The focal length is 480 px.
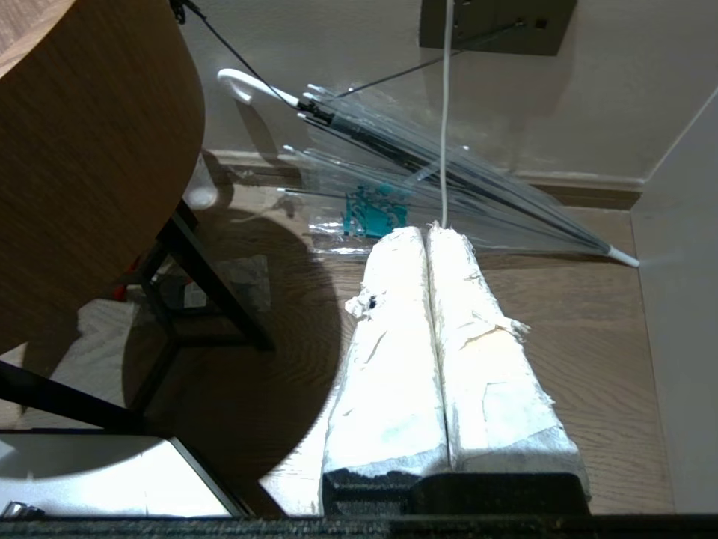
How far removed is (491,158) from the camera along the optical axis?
2.552ft

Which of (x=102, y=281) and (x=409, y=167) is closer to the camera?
(x=102, y=281)

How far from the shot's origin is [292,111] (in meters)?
0.721

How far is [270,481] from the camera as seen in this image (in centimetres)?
70.3

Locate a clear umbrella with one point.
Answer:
[390, 150]

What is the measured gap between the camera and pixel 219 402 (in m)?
0.745

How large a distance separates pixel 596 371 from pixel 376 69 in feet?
1.749

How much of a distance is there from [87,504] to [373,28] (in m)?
0.588

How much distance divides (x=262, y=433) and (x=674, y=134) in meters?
0.747

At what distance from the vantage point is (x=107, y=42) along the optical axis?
0.270 m

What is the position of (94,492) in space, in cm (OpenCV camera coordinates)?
(-24.7, 20.9, 45.4)

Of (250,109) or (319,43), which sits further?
(250,109)

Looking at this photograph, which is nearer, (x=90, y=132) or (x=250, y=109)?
(x=90, y=132)

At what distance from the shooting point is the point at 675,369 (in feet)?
2.034

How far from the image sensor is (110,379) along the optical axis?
77.1 cm

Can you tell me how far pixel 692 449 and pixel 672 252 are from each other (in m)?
0.264

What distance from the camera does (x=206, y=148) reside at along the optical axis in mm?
849

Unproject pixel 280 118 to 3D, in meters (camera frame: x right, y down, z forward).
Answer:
(-0.119, -0.231, 0.743)
